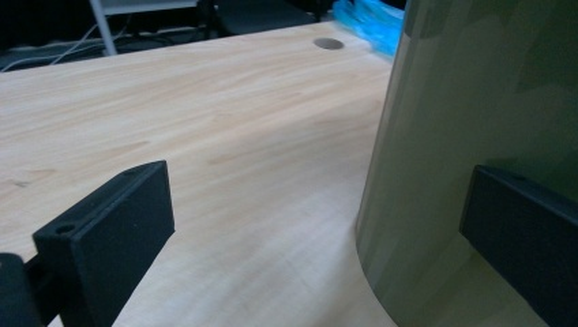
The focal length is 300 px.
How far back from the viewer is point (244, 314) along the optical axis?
0.166 m

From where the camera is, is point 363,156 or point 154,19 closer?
point 363,156

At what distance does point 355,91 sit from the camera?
366 mm

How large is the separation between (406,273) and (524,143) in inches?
3.56

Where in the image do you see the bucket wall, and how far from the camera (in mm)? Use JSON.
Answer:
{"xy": [470, 123], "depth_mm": 89}

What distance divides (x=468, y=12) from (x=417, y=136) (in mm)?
43

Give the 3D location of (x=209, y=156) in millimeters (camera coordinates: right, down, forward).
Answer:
(-70, -7, 259)

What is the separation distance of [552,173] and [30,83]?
0.434 metres

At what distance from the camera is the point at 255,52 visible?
0.428 m

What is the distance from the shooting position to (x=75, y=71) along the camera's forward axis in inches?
13.59

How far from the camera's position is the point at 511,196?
74 mm

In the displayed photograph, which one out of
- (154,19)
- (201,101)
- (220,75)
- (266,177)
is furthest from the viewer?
(154,19)

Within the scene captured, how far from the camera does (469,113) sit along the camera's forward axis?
89 mm

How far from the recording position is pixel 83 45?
1.707 metres

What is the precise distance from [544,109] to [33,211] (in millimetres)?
277

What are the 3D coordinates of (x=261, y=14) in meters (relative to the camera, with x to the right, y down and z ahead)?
(-0.101, -0.539, 1.062)

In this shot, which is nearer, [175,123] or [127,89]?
[175,123]

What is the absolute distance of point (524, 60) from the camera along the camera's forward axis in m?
0.075
